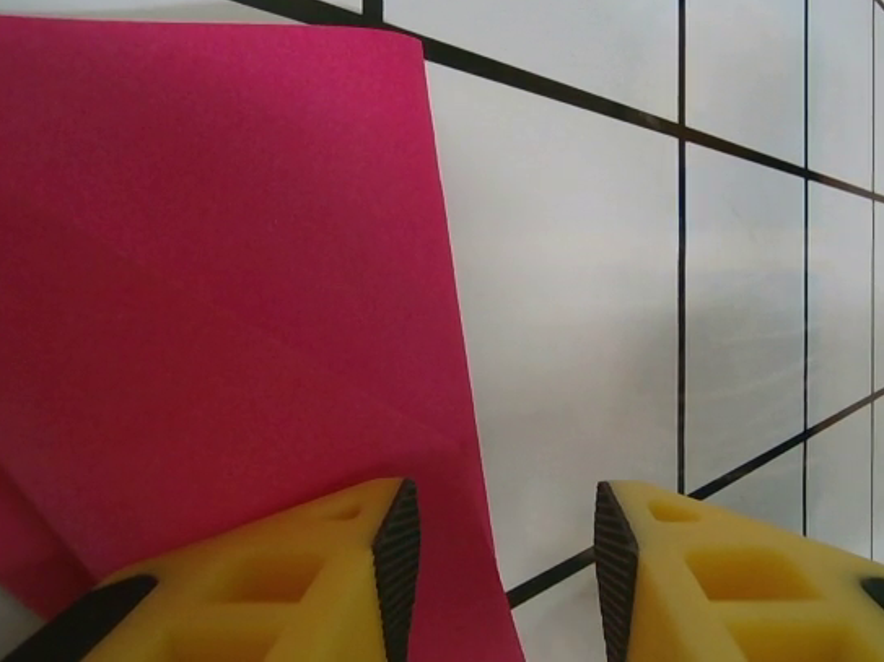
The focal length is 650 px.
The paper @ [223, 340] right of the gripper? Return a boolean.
false

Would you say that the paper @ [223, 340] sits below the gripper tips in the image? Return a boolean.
false

